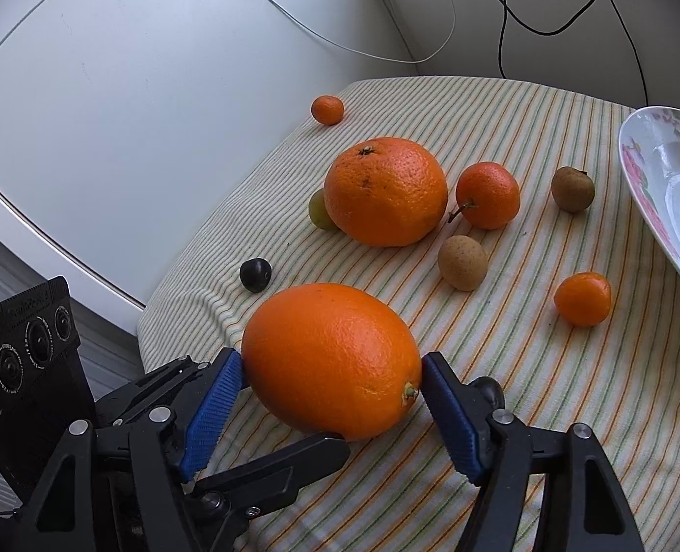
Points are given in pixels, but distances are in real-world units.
Distance (the spot at 283,260, the spot at 377,512) - 175mm
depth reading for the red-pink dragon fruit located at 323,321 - no red-pink dragon fruit in view
large orange (x, y) - 331,354
small orange fruit position in the image - 583,298
